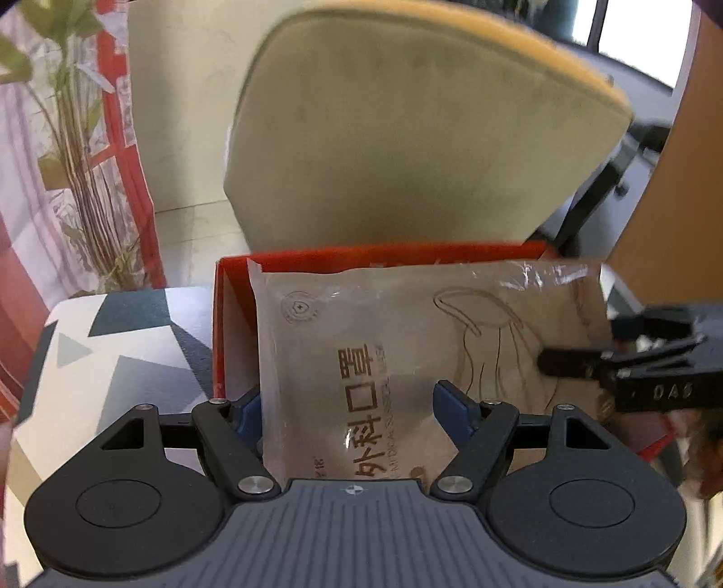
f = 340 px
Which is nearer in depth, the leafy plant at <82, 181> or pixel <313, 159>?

pixel <313, 159>

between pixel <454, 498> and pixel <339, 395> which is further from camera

pixel <339, 395>

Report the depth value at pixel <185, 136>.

117.8 cm

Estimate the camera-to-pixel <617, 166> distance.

73.7 cm

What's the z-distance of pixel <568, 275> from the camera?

20.7 cm

